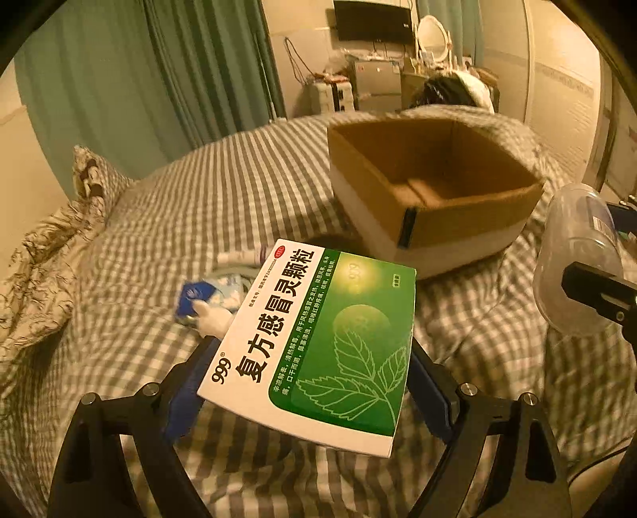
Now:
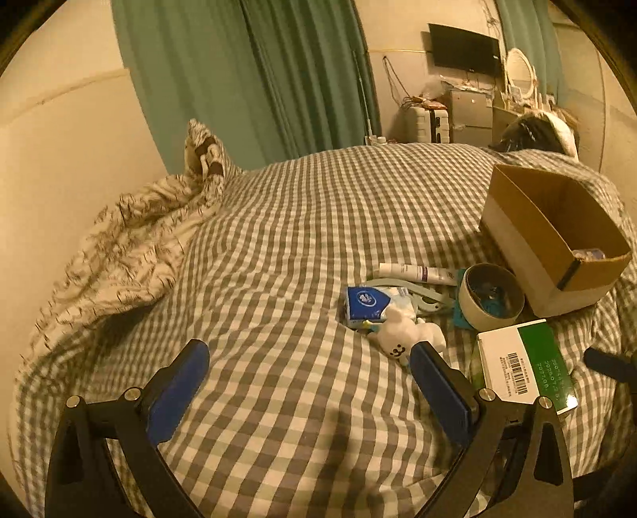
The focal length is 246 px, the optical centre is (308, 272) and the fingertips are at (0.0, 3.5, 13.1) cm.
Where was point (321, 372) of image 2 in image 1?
[134, 370]
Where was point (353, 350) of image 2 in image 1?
[170, 346]
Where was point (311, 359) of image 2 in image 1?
[129, 359]
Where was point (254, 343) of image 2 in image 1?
[99, 350]
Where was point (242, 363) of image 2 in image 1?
[87, 368]
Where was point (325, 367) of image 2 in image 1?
[138, 365]
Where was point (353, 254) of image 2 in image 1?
[202, 249]
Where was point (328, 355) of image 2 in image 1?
[144, 354]
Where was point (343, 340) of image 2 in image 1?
[164, 338]
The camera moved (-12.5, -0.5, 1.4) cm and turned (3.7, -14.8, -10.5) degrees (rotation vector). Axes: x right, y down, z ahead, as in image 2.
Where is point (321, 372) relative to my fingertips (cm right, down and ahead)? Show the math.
Match in image 1: (134, 370)
Lens distortion: too large to triangulate
Depth ≈ 17.2 cm
Right of the camera ≈ 1.0 cm
Down from the camera ≈ 7.4 cm
Offset = (right, down, depth) - fingertips = (1.0, 7.4, 17.2) - (0.0, 3.5, 13.1) = (1.0, 3.9, 4.1) cm
If I closed now, would that point be between the fingertips? no
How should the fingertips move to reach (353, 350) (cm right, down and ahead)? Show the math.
Match in image 1: (170, 346)
Lens distortion: too large to triangulate
Depth ≈ 20.5 cm
Right of the camera ≈ 3.9 cm
Down from the camera ≈ 6.8 cm
Offset = (right, down, depth) - fingertips = (3.9, 6.8, 20.5) - (0.0, 3.5, 13.1) = (3.9, 3.3, 7.4) cm
If I closed now, would that point be between the fingertips? no
